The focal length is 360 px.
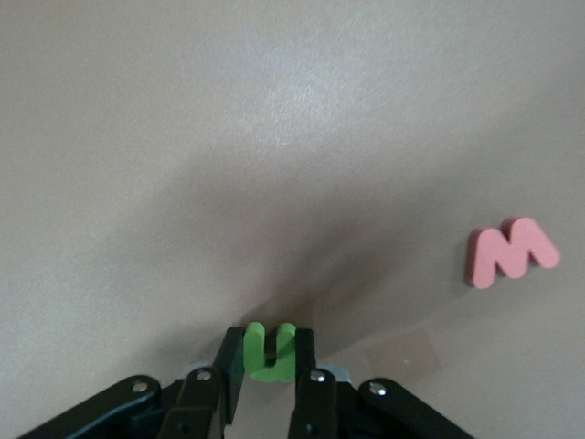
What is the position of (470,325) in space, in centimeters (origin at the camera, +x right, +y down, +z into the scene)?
(7.9, 4.7, 15.9)

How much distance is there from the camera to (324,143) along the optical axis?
0.149 metres

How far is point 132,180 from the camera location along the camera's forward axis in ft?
0.505

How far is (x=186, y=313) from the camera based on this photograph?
0.533 feet

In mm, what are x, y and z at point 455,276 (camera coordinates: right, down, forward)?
(71, 25, 156)

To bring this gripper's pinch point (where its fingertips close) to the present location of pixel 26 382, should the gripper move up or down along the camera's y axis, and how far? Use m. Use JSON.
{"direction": "down", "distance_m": 0.019}

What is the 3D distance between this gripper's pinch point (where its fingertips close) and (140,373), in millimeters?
65

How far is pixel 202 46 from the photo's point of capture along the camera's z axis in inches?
5.69

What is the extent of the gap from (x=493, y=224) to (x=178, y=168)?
138 mm

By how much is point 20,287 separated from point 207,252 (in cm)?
9.0

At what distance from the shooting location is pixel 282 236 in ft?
0.511

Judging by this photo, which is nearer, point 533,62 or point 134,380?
point 134,380

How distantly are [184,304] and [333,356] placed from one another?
7.3 centimetres

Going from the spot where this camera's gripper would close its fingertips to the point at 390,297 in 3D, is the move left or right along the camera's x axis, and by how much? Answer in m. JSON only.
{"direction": "right", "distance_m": 0.054}

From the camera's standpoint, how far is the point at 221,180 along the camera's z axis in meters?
0.153

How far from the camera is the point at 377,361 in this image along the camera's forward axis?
0.163 meters

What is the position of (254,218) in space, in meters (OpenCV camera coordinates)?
(-0.018, -0.001, 0.155)

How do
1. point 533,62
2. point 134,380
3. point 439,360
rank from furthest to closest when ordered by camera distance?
1. point 439,360
2. point 533,62
3. point 134,380

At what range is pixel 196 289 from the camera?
0.527ft

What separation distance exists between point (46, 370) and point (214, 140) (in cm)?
13.8

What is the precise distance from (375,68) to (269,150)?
55mm

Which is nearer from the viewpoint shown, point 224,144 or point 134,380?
point 134,380

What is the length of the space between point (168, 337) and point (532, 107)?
0.614ft

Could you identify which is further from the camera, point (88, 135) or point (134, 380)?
point (88, 135)

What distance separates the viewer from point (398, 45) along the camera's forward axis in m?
0.142

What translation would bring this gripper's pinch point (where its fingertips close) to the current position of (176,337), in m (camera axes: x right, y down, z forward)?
(-0.044, -0.006, 0.001)

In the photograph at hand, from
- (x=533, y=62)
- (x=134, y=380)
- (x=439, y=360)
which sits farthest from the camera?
(x=439, y=360)
